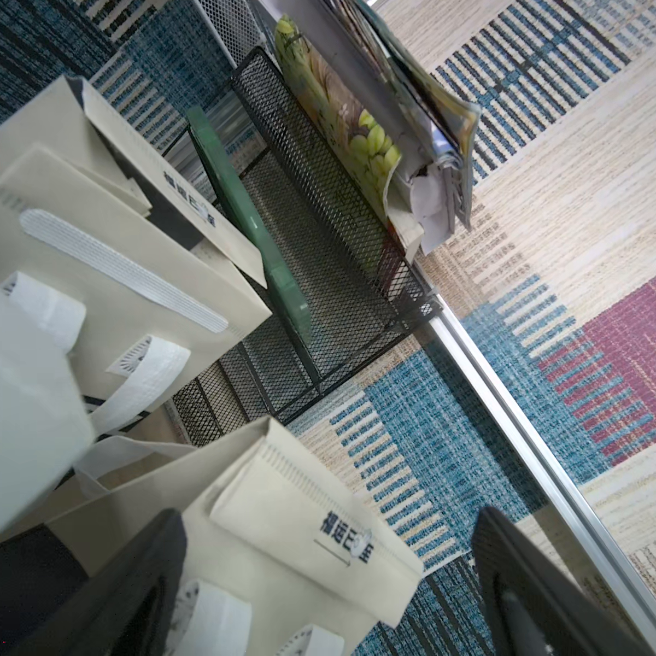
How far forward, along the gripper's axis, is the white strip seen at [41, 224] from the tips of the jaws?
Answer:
0.055 meters
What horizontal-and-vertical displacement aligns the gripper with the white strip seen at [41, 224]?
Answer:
0.093 meters to the left, 0.062 meters up
